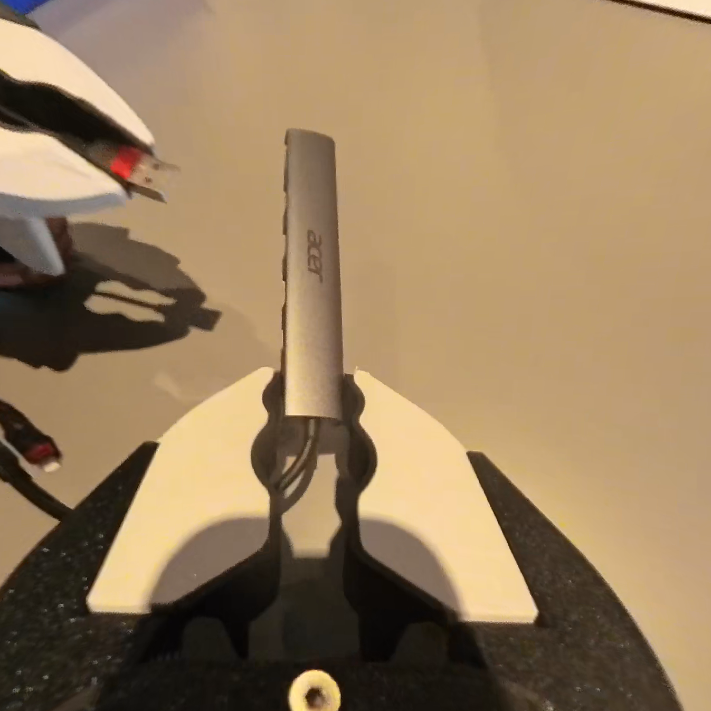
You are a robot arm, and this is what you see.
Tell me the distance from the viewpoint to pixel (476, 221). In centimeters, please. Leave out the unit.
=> 23.3
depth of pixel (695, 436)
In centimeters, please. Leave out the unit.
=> 16.8
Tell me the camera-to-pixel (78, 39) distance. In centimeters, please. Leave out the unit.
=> 38.3
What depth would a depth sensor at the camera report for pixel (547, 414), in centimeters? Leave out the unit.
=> 17.5
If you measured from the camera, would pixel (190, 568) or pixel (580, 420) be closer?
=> pixel (190, 568)
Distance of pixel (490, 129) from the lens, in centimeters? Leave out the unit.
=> 27.0
